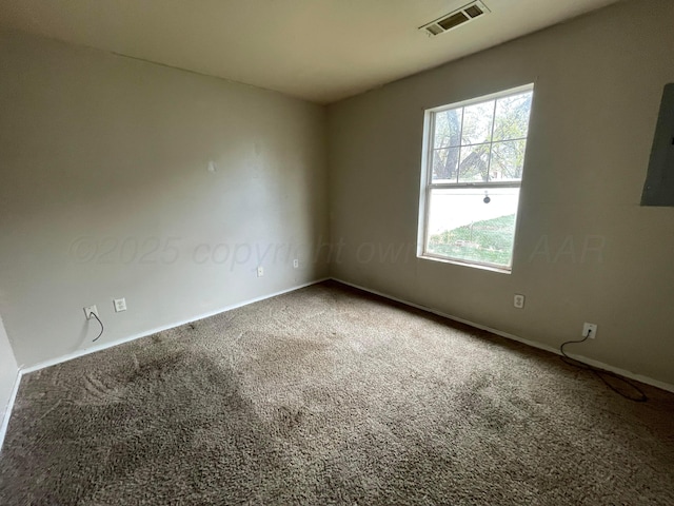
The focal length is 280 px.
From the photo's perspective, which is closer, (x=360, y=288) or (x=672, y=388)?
(x=672, y=388)

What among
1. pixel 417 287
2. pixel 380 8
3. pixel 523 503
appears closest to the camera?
pixel 523 503

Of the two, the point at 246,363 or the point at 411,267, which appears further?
the point at 411,267

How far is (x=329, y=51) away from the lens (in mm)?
2229

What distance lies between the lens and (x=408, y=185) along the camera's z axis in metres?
2.95

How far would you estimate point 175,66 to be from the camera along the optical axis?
2447mm

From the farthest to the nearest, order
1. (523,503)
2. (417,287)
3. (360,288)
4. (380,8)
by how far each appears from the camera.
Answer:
(360,288) > (417,287) > (380,8) > (523,503)

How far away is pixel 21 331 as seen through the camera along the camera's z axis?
6.61ft

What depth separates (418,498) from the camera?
1.17m

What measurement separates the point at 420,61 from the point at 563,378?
2738 millimetres

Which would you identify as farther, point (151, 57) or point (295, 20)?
point (151, 57)

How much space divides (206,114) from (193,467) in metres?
2.80

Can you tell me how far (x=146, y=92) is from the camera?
234 centimetres

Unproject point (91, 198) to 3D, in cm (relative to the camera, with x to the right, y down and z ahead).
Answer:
(-195, -43, 218)

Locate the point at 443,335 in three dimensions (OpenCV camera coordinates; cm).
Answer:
(96, 74, 247)

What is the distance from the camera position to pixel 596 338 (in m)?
2.01

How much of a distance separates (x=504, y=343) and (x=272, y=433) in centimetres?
199

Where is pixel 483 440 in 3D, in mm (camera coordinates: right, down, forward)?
(770, 980, 1441)

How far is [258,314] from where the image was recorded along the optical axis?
2971 millimetres

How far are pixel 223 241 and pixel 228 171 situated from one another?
0.75m

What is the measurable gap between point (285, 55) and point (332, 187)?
68.5 inches

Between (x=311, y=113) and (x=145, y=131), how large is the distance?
6.25 feet

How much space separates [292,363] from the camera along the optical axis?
6.95 ft
